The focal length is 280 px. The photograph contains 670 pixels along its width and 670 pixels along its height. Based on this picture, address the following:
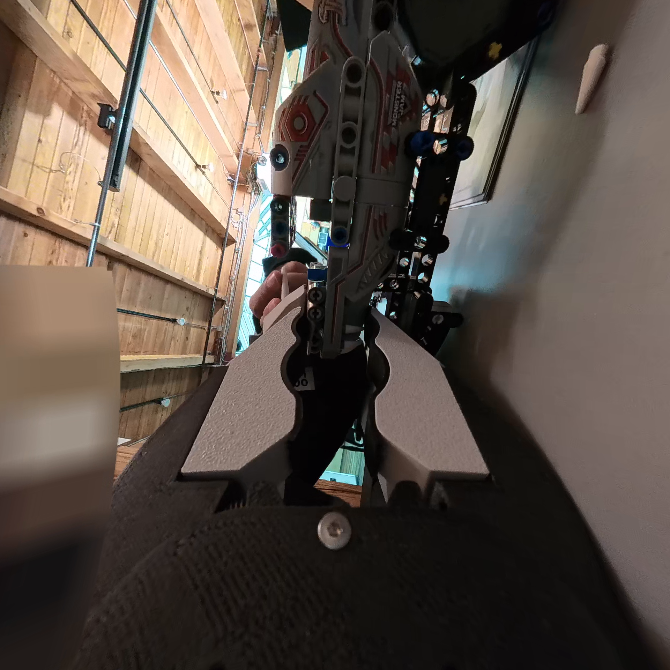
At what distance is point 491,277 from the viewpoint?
0.11 m

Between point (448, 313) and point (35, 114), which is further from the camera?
point (35, 114)

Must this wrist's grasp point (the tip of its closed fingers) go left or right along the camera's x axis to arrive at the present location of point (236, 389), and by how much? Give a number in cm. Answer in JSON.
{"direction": "left", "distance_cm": 3.0}

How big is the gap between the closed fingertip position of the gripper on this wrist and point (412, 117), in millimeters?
87

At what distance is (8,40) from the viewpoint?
2031 mm

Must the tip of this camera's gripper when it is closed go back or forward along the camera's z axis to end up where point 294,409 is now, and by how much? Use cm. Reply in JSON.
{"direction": "back", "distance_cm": 7.5}

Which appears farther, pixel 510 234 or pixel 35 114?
pixel 35 114

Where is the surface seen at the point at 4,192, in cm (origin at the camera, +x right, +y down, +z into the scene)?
(-225.5, -96.9, 191.5)

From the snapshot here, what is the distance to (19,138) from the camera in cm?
218.5

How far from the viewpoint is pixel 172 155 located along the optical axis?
3895mm

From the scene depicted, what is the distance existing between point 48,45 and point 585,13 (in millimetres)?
3668

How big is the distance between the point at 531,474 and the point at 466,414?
0.73 inches

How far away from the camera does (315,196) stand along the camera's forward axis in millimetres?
99

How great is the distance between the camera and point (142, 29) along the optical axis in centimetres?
264.0

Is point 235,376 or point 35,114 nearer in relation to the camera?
point 235,376

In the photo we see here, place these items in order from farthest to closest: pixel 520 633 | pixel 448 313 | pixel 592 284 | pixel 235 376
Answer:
pixel 448 313 > pixel 235 376 > pixel 592 284 > pixel 520 633

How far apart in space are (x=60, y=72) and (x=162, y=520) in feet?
12.79

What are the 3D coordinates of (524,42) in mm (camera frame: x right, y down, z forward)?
(64, -98, 94)

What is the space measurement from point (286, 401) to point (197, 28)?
6.24 metres

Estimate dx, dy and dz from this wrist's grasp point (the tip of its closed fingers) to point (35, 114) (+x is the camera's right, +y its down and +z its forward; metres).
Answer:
(-2.404, -1.756, 2.106)

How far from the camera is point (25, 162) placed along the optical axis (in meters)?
2.25

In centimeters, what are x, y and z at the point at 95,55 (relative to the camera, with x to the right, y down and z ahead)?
(-226.4, -264.0, 265.7)

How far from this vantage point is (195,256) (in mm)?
4874

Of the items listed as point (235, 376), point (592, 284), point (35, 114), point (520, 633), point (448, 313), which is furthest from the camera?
point (35, 114)

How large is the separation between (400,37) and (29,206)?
10.303ft

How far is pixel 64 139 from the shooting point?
249.9 centimetres

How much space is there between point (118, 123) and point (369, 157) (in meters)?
3.69
